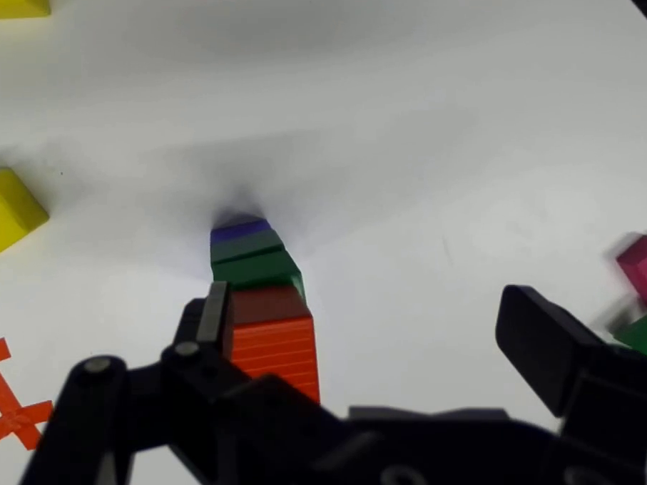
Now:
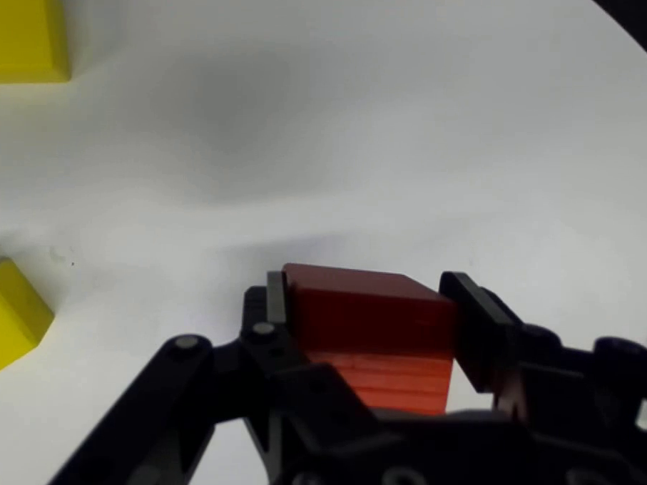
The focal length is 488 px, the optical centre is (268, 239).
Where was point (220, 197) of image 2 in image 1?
[183, 116]
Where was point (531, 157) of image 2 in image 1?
[478, 75]
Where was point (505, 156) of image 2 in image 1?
[451, 75]
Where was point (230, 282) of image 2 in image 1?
[195, 191]
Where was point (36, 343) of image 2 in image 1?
[28, 230]
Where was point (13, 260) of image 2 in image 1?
[12, 169]
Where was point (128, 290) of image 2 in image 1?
[108, 196]
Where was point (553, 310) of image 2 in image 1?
[503, 223]
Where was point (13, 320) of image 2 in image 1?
[8, 211]
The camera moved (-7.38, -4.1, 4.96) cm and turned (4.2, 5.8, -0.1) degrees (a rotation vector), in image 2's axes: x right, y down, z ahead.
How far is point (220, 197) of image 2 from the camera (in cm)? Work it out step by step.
Match in image 1: (183, 116)
Lens distortion: small
With the camera's turn undone = (183, 116) rotated by (-4.2, -5.8, 0.1) degrees = (133, 151)
Shift in x = 133 − 220 = -87 px
Pixels from centre = 133 − 268 = -135 px
Depth = (focal length × move right − pixels from centre × move ahead) / shift = (488 × (-7.38) − (-135) × 4.96) / (-87) = (-3601.44 − (-669.6)) / (-87) = -2931.84 / (-87) = 33.7 cm
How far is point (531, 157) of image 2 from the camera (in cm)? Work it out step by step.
Match in image 1: (478, 75)
Lens distortion: small
With the camera's turn undone = (478, 75) rotated by (-4.2, -5.8, 0.1) degrees = (418, 119)
Shift in x = 418 − 531 = -113 px
Pixels from centre = 418 − 268 = 150 px
Depth = (focal length × move right − pixels from centre × move ahead) / shift = (488 × (-7.38) − 150 × 4.96) / (-113) = (-3601.44 − 744) / (-113) = -4345.44 / (-113) = 38.5 cm
